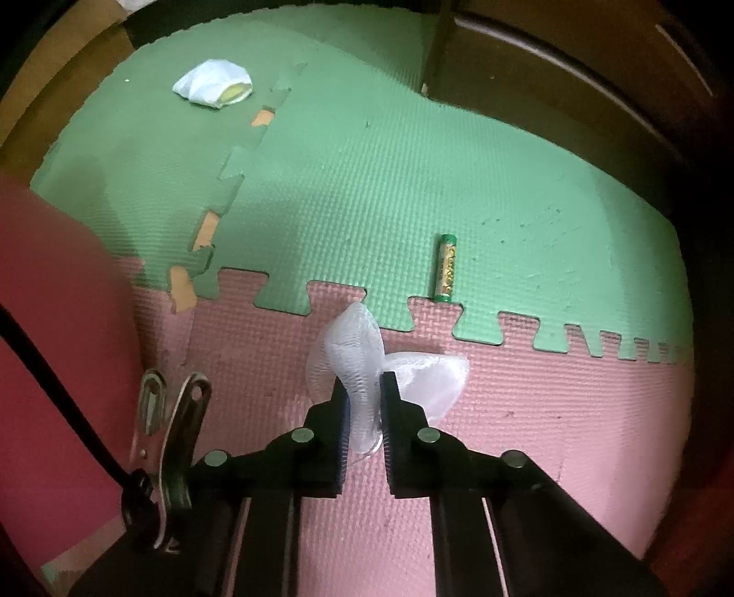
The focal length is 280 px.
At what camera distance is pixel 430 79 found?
17.9cm

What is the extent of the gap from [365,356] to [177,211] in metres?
0.170

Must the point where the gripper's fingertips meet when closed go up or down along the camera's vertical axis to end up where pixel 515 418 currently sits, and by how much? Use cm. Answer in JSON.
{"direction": "down", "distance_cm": 3.1}

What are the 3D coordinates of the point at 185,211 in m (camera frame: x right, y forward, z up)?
(-0.131, 0.163, 0.069)

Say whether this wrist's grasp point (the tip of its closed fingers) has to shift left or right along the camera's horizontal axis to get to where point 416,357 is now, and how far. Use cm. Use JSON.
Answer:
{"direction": "right", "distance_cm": 2.2}

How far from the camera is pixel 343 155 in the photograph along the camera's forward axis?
17.8 centimetres

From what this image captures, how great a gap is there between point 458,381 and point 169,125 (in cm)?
33.2

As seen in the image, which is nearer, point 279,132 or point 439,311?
point 439,311

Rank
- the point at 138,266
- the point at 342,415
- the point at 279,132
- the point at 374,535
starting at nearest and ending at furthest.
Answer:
the point at 342,415
the point at 374,535
the point at 138,266
the point at 279,132

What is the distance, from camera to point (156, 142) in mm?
177

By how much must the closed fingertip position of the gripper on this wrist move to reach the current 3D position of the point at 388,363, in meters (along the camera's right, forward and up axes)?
(0.008, 0.000, 0.011)

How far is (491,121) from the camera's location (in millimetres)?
201

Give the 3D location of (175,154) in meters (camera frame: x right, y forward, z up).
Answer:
(-0.167, 0.174, 0.133)

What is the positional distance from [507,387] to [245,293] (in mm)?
165

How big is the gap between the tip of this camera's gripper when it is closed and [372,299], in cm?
4.9

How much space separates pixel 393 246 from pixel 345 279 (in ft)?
0.115

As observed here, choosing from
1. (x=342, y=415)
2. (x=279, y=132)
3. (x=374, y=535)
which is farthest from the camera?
(x=279, y=132)

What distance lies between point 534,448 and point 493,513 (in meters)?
0.116

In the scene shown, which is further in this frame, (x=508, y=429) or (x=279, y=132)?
(x=279, y=132)

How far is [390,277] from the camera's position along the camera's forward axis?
0.160 metres

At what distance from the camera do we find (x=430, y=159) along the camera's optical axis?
0.183m

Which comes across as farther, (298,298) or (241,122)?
(241,122)

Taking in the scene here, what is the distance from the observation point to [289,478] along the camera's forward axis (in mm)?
61

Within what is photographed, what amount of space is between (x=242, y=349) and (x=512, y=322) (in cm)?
16.2

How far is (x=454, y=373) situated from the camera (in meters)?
0.134

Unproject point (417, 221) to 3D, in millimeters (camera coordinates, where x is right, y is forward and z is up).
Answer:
(31, 170, 54)

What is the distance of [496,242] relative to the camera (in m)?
0.171
